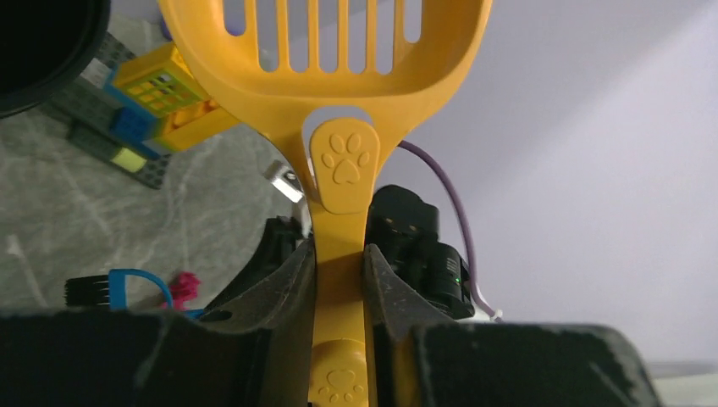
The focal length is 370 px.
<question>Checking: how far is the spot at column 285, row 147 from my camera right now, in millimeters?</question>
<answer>122 millimeters</answer>
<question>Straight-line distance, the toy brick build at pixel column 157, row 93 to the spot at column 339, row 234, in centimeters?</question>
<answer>39.1 centimeters</answer>
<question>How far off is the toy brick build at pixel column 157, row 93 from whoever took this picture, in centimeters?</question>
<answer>41.8 centimeters</answer>
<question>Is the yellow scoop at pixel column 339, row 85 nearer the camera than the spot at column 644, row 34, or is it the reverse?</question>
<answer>the yellow scoop at pixel column 339, row 85</answer>
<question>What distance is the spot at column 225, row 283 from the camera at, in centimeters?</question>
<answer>62.9 centimeters</answer>
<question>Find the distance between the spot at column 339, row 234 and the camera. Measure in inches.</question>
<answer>5.1 inches</answer>
